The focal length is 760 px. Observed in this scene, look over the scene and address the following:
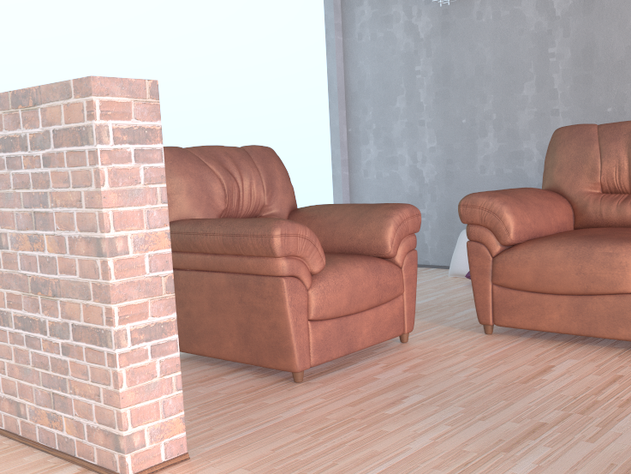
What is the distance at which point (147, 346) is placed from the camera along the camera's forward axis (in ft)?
6.78

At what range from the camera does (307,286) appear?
112 inches

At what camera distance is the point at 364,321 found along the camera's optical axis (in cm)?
311

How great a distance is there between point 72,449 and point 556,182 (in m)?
2.70

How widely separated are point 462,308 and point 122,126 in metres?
2.56

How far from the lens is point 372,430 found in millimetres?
2303

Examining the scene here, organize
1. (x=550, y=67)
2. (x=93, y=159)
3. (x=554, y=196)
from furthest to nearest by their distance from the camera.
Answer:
(x=550, y=67), (x=554, y=196), (x=93, y=159)

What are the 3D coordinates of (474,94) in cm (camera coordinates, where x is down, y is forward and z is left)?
(-99, 529, -111)

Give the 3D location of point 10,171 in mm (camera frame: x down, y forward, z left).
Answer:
(-188, 2251, 874)

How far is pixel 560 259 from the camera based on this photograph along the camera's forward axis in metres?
3.13

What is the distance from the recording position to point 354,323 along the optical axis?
3058 millimetres

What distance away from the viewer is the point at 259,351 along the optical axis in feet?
9.59

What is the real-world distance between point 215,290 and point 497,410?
120 centimetres

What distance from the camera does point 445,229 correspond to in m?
5.57

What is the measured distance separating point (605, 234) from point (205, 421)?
189 centimetres

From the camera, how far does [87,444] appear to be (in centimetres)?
214

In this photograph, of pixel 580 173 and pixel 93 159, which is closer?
pixel 93 159

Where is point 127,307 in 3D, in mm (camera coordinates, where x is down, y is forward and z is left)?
(185, 2017, 492)

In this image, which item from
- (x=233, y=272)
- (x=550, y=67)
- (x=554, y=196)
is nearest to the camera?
(x=233, y=272)

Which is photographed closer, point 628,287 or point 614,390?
point 614,390

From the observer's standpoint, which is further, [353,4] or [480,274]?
[353,4]

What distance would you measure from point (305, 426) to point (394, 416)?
0.95 ft

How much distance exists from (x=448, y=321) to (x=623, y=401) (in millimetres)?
1421
